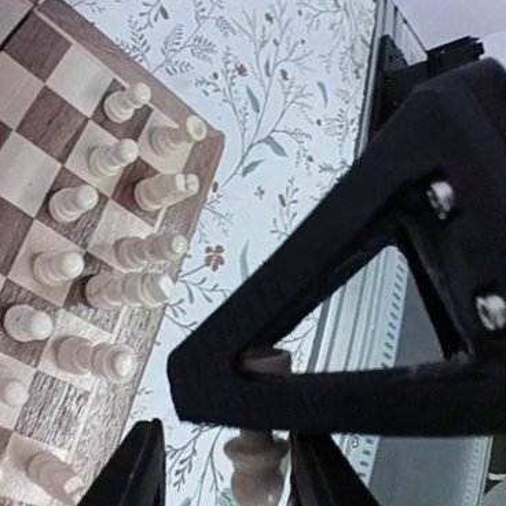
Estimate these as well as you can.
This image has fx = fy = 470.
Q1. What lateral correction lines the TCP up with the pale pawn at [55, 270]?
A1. Maybe 73 mm to the left.

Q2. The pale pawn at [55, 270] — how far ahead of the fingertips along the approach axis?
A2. It's 94 mm.

